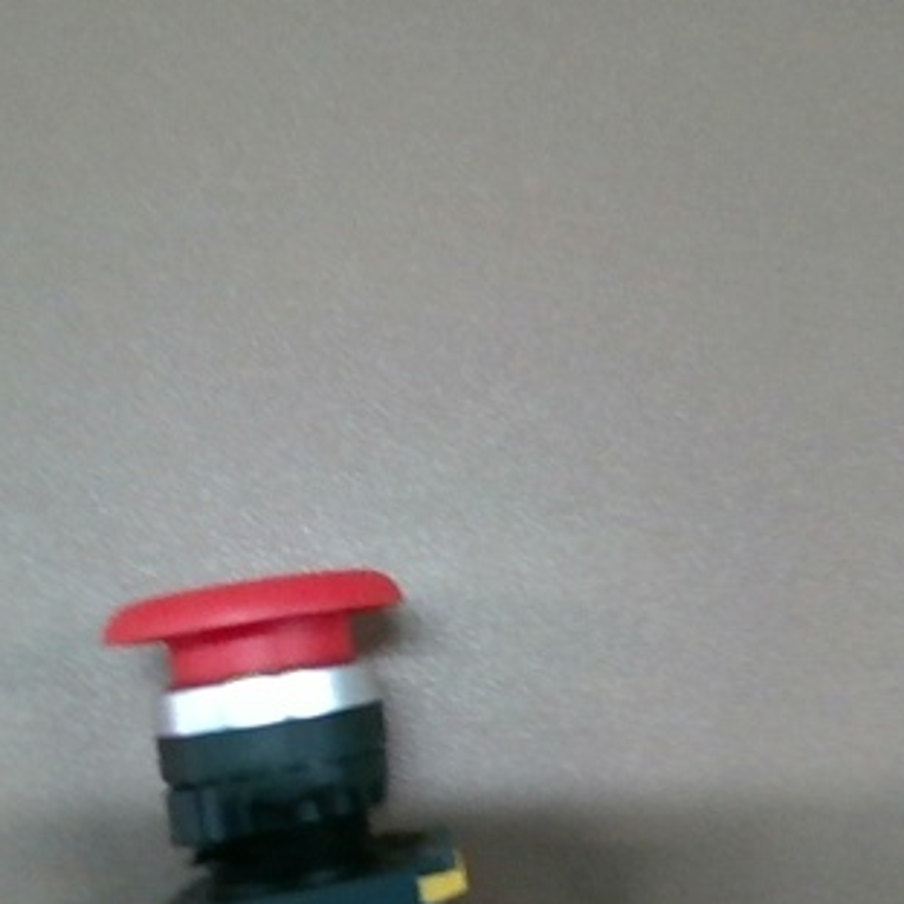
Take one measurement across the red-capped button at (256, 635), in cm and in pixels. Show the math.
Real size ~ 1.1 cm
Endpoints: (248, 583), (262, 672)
Apparent size = sqrt((262 - 248)**2 + (672 - 583)**2) = 90 px
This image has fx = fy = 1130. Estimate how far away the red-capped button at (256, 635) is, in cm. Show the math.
Depth = focal length * real size / apparent size = 1130 * 1.1 / 90 = 13.8 cm
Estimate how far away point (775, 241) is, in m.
0.18
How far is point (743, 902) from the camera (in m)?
0.17
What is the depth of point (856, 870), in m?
0.17
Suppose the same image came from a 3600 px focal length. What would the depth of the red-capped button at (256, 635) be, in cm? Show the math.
Depth = focal length * real size / apparent size = 3600 * 1.1 / 90 = 44.0 cm
